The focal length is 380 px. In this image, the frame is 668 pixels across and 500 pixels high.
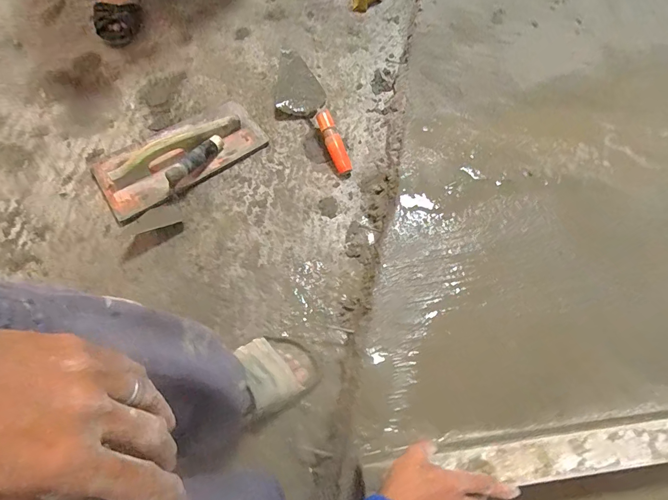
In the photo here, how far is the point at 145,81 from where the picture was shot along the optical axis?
35.80 inches

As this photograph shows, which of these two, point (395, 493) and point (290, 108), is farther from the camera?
point (290, 108)

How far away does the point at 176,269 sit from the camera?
27.24 inches

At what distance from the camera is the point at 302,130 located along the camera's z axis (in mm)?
823

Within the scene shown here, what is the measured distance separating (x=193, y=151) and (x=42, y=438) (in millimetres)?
649

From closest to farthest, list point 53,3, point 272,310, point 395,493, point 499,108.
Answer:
1. point 395,493
2. point 272,310
3. point 499,108
4. point 53,3

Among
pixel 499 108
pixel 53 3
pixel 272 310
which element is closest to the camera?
pixel 272 310

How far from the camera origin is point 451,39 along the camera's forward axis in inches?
33.65

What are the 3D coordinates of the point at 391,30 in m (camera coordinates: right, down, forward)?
(0.151, -0.571, 0.980)

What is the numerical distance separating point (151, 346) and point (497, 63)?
87.9 cm

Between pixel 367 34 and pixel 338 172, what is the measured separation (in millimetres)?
454

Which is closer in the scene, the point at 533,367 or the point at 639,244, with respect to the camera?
the point at 533,367

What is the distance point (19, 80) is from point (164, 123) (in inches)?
17.46

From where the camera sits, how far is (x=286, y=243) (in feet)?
2.324

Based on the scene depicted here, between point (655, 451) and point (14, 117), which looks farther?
point (14, 117)

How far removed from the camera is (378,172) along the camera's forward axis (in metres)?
0.761

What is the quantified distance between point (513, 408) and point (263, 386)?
0.356 metres

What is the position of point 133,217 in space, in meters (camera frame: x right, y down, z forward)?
(-0.384, -0.062, 0.723)

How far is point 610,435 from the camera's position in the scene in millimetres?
456

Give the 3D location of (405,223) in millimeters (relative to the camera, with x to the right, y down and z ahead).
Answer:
(124, -46, 654)

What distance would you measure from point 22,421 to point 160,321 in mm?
196

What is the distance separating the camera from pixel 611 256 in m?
0.650

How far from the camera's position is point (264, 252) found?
701 millimetres
